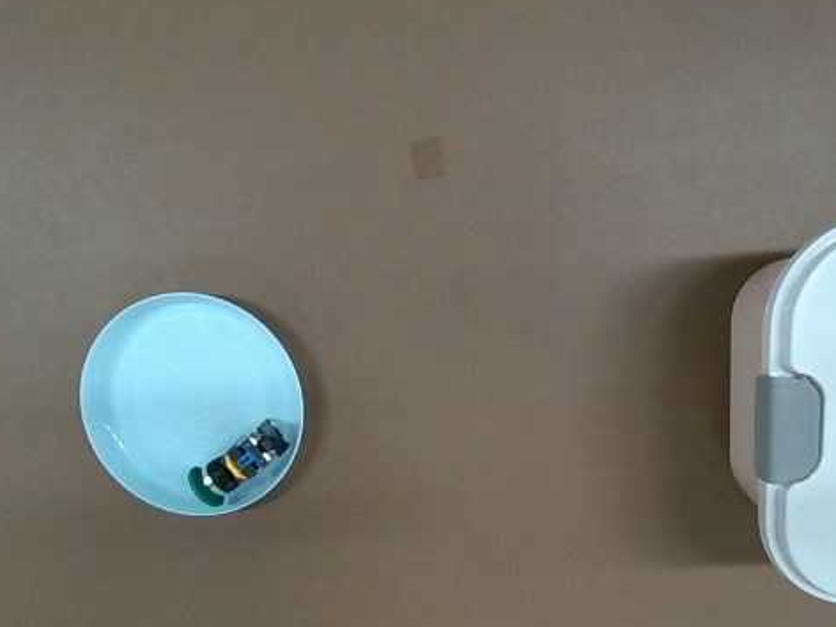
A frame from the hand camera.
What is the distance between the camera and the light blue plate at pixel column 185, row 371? Maybe 56.5 cm.
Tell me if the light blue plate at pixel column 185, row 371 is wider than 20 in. no
